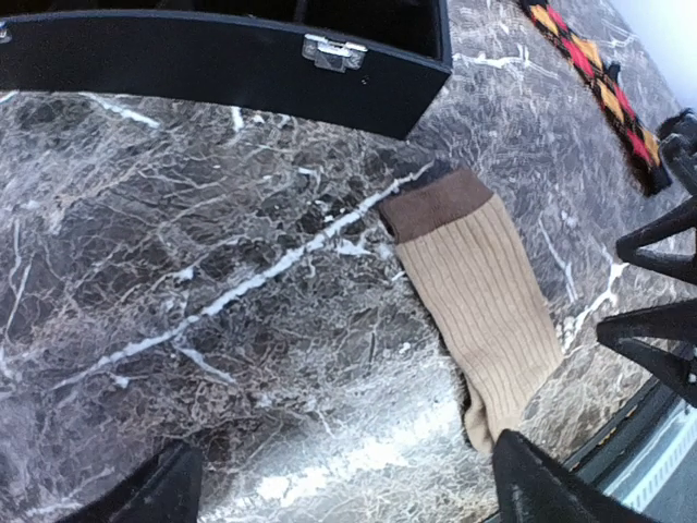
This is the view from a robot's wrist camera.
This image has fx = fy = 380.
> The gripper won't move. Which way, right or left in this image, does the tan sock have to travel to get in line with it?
Left
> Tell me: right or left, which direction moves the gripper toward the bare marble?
Left
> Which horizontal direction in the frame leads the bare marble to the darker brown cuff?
Right
